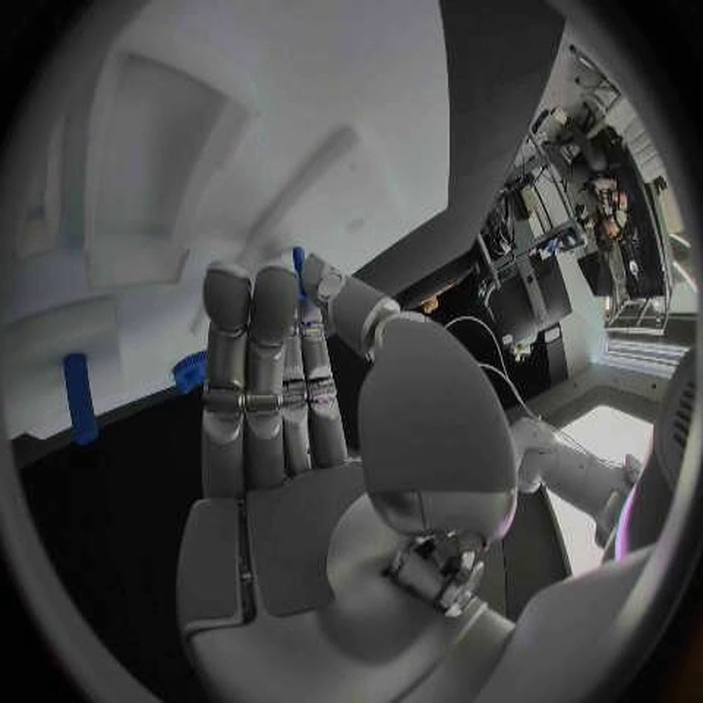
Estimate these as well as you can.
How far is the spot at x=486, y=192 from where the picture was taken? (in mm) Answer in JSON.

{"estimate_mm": 173}

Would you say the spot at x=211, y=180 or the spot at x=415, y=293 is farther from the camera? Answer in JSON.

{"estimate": "spot at x=415, y=293"}

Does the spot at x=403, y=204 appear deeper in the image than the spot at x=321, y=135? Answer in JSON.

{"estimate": true}

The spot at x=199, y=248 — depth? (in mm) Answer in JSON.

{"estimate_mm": 80}

